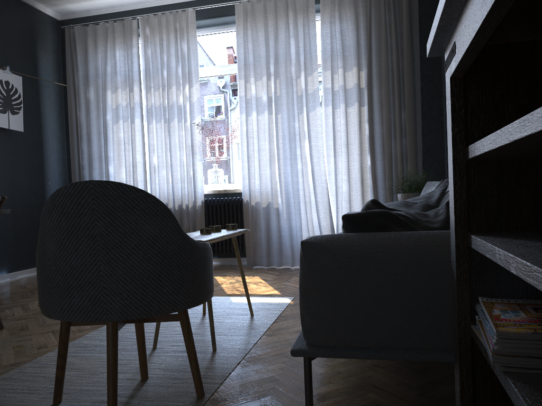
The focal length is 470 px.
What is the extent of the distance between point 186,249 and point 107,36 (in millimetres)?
4510

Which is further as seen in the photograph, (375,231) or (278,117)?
(278,117)

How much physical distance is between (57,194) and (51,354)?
1.20 metres

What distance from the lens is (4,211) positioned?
3.10 meters

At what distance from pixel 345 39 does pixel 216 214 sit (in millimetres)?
2232

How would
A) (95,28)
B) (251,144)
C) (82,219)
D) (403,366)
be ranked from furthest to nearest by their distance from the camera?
(95,28) → (251,144) → (403,366) → (82,219)

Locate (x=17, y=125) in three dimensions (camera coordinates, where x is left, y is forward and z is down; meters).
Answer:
(2.57, 4.76, -0.87)

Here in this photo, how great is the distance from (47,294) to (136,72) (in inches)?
164

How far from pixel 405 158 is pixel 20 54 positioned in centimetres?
415

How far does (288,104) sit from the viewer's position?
15.7 feet

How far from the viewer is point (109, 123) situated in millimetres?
5339

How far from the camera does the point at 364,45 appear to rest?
462 centimetres

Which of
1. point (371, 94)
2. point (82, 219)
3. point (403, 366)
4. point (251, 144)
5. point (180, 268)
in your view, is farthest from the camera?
point (251, 144)

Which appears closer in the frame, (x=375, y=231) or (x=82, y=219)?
(x=82, y=219)

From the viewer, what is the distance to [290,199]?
483cm

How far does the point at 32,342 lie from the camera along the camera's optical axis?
2549 millimetres

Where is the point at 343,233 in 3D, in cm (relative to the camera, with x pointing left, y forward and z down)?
(-27, 172, 8)

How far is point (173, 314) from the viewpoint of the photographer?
5.70ft

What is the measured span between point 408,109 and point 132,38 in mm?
3094

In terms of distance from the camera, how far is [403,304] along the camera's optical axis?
4.74ft

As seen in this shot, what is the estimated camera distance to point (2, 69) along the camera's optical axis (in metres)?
4.74

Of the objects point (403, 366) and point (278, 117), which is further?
point (278, 117)

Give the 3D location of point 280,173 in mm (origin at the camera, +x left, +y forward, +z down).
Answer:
(-100, 4804, -383)
